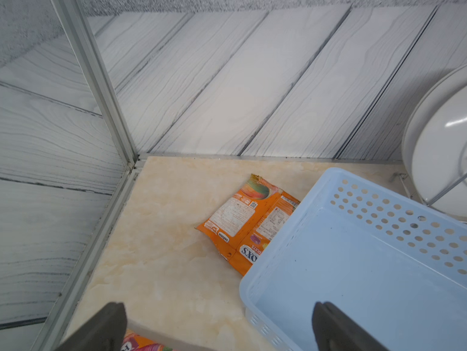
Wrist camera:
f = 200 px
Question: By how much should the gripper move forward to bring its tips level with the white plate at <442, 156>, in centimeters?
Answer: 20.3 cm.

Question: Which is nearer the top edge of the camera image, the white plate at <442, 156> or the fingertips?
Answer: The white plate at <442, 156>.

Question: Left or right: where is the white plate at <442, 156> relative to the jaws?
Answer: Right.

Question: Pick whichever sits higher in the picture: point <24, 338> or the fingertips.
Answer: The fingertips.

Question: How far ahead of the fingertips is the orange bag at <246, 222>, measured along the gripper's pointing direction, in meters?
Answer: 0.210 m.

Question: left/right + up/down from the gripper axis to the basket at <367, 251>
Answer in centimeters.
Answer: Right by 23.9 cm and down by 13.0 cm.

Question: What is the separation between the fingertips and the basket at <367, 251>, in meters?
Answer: 0.325 m.

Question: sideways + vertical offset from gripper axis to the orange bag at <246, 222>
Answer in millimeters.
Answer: Right by 56 mm and down by 103 mm.

